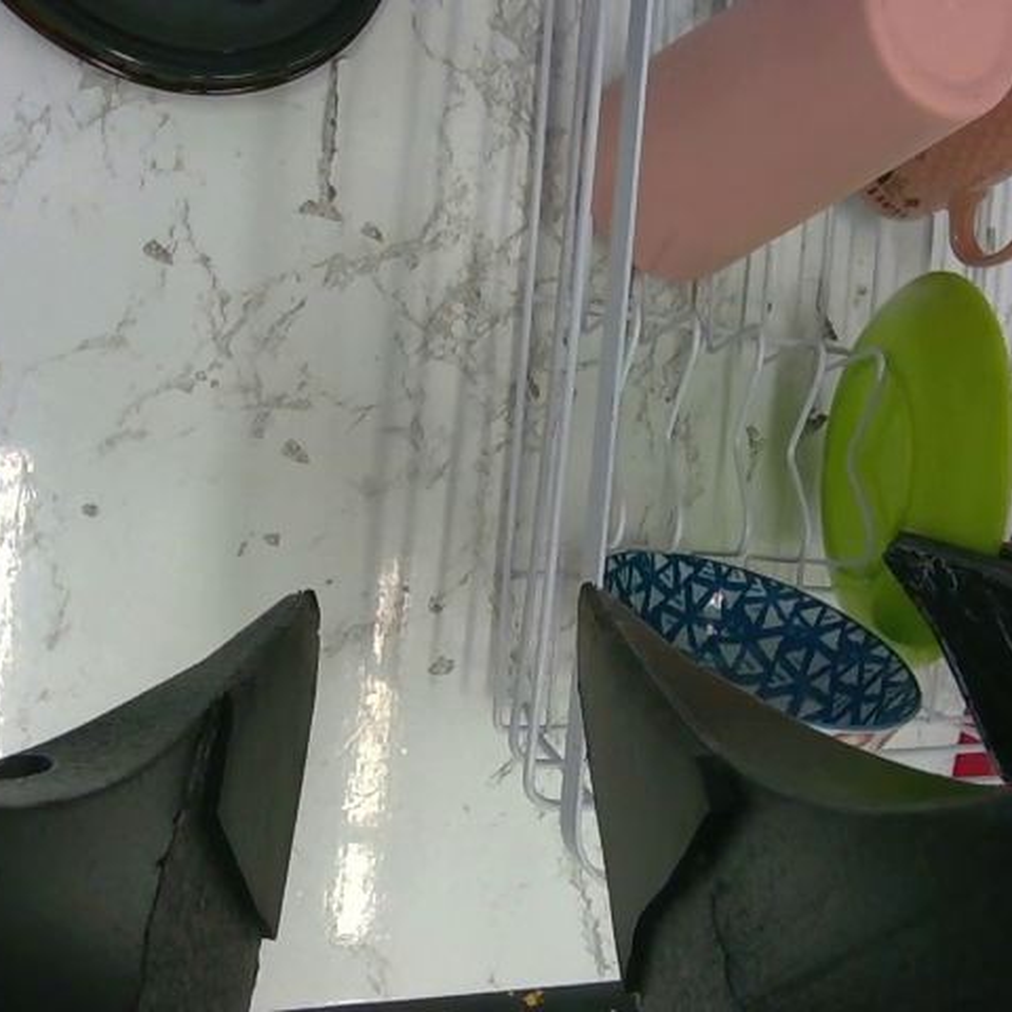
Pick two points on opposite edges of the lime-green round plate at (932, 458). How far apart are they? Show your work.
Real size ≈ 13.4 cm
Opposite edges: (900, 653), (938, 273)
Apparent size = √((938 − 900)² + (653 − 273)²) = 382 px
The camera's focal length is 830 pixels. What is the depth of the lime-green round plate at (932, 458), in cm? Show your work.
Depth = focal length × real size / apparent size = 830 × 13.4 / 382 = 29.1 cm
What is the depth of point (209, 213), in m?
0.297
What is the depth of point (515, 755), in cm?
34.5
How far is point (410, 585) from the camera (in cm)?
33.0
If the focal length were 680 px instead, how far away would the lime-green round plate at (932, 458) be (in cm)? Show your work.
Depth = focal length × real size / apparent size = 680 × 13.4 / 382 = 23.9 cm
